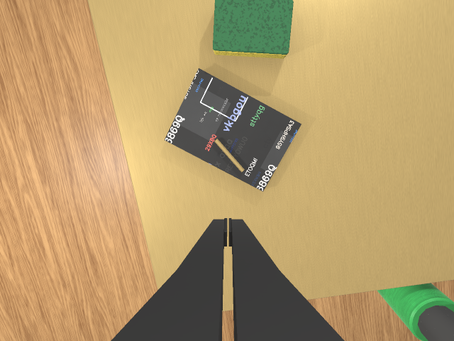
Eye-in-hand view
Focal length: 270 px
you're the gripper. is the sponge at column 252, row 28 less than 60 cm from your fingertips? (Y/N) Y
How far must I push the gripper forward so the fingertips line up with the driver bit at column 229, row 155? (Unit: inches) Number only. 11.5
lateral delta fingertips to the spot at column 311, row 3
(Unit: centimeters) right 12.5
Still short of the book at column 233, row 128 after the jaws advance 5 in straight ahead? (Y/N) Y
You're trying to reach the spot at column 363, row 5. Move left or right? right
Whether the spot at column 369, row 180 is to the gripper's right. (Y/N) Y
